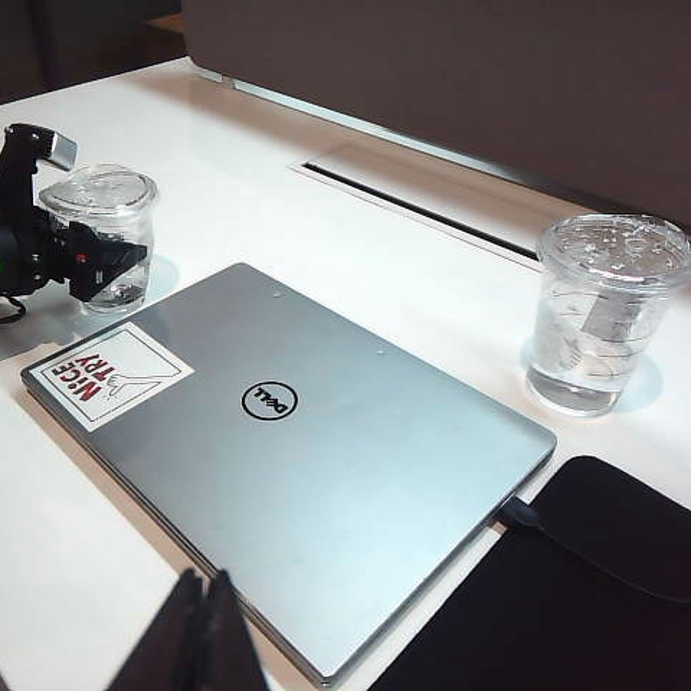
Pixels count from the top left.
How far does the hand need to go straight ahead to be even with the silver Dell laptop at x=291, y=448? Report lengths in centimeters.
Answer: 27.0
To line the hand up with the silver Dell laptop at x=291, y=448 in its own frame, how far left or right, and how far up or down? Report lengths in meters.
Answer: right 0.017, then down 0.203
